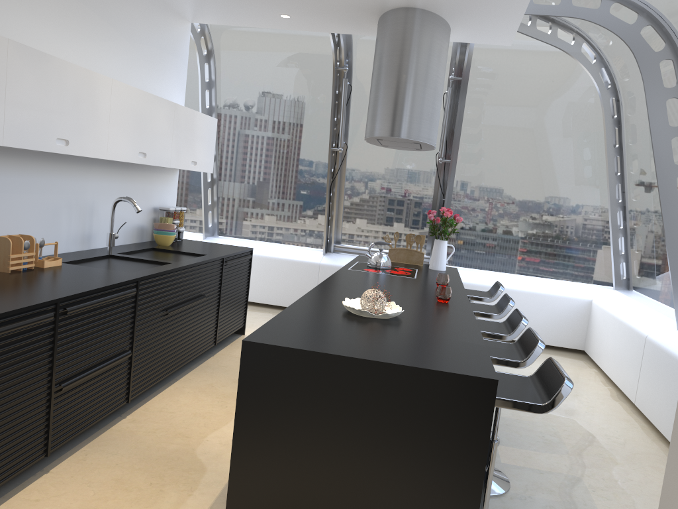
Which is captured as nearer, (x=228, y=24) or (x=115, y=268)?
(x=115, y=268)

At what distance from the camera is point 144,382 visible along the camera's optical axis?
12.2 feet

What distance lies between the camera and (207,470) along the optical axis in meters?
3.00

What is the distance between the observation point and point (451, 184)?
6.77 m

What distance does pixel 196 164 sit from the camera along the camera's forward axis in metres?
5.24

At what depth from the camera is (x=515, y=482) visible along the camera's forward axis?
326 cm

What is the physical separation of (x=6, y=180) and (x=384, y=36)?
9.34 feet

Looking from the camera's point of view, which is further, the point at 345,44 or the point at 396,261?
the point at 345,44

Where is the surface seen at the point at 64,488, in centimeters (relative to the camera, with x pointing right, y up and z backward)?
(-126, -107, -269)

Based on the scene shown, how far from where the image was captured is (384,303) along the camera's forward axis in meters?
3.09

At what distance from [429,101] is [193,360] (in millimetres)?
2789

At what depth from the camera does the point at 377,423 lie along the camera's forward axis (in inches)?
90.3

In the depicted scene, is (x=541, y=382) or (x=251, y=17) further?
(x=251, y=17)

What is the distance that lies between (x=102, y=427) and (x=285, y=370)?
1.63 metres

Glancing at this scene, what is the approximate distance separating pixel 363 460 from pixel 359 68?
16.6ft

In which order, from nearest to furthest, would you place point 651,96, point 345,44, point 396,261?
point 651,96
point 396,261
point 345,44

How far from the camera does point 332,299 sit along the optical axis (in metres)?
3.45

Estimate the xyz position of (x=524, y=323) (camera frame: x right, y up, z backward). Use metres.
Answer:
(1.12, -0.41, -3.54)

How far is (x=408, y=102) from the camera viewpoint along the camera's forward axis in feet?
14.6

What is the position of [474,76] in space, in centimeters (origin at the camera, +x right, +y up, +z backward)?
(145, 190, -629)

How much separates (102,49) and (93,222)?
4.07 ft

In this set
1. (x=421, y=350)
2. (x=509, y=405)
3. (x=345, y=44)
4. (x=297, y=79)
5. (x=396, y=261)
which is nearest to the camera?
(x=509, y=405)

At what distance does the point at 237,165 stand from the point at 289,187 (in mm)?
691
